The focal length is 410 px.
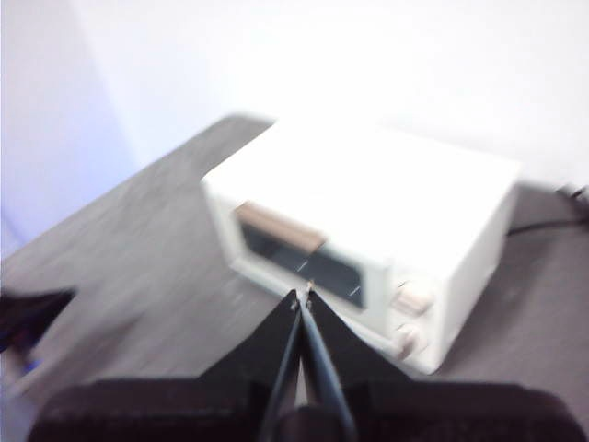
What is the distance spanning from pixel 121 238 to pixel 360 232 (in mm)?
556

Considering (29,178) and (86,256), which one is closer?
(86,256)

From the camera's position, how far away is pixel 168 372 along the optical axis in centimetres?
57.9

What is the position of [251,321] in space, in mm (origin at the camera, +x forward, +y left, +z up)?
(626, 76, -154)

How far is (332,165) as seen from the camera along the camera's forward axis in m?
0.543

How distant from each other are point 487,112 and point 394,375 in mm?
770

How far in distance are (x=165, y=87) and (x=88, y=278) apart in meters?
0.673

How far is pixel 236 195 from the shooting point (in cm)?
53.9

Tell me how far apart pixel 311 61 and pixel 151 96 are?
23.87 inches

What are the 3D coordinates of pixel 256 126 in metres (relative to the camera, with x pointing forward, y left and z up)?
(1.085, 0.119, 0.243)

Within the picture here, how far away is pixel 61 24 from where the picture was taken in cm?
109.1

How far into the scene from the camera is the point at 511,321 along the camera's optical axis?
56.7 centimetres

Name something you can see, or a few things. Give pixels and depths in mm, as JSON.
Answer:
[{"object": "oven", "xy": [386, 203], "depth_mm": 471}]

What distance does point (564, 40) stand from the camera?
0.610 meters

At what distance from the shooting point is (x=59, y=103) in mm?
1171

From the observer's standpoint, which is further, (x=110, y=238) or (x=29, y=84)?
(x=29, y=84)

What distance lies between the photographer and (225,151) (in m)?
1.011

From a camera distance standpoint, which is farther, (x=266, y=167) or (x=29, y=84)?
(x=29, y=84)
